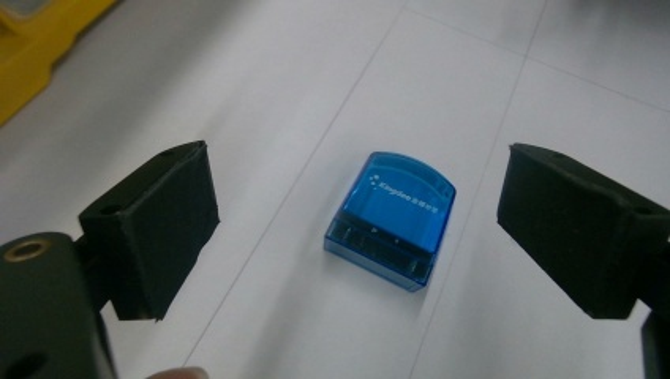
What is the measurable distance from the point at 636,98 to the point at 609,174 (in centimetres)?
6.7

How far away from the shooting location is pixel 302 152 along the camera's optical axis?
0.20 metres

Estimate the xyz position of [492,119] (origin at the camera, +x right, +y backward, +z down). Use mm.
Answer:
(99, -211, -43)

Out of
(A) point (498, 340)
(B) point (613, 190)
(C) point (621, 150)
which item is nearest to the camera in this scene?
(B) point (613, 190)

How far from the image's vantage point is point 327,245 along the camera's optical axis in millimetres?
162

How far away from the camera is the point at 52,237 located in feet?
0.21

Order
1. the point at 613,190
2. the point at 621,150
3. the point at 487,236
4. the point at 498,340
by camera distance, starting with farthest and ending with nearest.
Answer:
the point at 621,150 → the point at 487,236 → the point at 498,340 → the point at 613,190

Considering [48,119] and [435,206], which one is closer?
[435,206]

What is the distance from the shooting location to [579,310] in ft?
0.55

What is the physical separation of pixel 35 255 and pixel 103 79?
0.619 ft

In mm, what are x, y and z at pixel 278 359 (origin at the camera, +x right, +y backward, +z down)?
(-24, -153, 77)

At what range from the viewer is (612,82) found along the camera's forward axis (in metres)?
0.23

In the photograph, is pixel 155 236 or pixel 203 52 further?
pixel 203 52

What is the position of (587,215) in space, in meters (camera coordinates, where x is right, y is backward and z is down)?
(0.053, -0.071, 0.006)

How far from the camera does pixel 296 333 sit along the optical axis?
0.16m

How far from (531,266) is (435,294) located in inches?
2.15

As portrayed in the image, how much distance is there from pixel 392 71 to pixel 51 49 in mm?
204

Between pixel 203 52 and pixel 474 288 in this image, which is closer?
pixel 474 288

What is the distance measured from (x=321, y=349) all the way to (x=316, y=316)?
0.01 m

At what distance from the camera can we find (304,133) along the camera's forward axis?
20.0 cm

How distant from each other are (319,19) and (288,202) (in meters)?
0.14

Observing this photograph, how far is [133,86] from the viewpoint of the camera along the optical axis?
207 millimetres

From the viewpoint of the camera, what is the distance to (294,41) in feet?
0.75
